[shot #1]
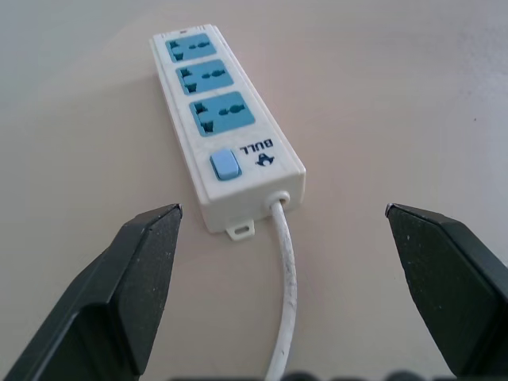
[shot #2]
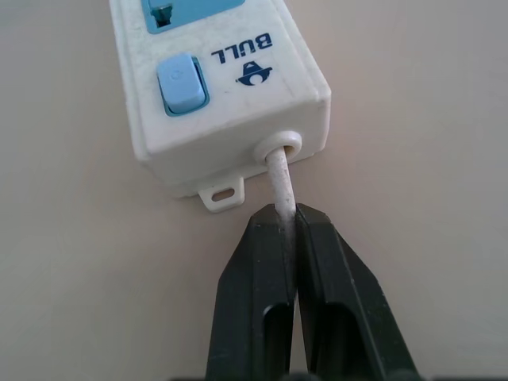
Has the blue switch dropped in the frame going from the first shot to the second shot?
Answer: no
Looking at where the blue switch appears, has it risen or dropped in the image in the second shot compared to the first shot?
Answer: risen
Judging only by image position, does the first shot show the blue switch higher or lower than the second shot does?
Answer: lower
